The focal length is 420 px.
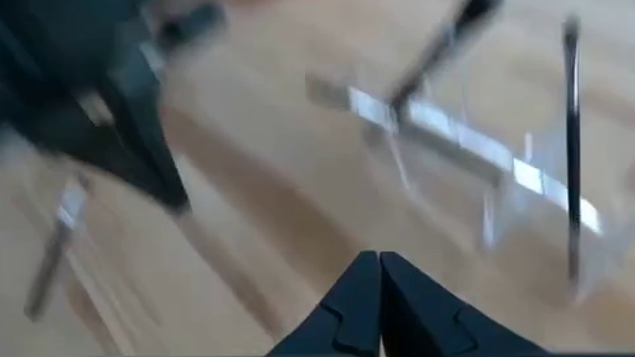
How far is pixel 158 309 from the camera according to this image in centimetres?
31.7

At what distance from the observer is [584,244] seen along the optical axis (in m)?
0.242

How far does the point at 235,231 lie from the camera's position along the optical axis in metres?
0.328

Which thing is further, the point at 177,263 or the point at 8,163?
the point at 8,163

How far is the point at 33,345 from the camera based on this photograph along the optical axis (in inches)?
13.30

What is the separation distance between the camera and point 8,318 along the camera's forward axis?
0.359m

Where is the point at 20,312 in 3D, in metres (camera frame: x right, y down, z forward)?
(-0.244, 0.111, 0.358)

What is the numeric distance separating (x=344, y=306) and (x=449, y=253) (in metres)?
0.212

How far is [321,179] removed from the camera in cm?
32.4

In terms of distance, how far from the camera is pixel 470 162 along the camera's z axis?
0.291m

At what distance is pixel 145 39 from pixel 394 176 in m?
0.180

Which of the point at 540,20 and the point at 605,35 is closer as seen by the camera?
the point at 605,35

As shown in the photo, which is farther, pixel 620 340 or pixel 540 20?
pixel 540 20

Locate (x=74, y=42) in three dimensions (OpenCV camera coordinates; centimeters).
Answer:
(-11.5, -6.5, 21.1)

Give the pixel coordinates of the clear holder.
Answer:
(493, 181)

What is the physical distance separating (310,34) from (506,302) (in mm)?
289

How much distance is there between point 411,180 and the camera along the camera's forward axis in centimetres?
29.9

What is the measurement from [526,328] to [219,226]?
0.226 m
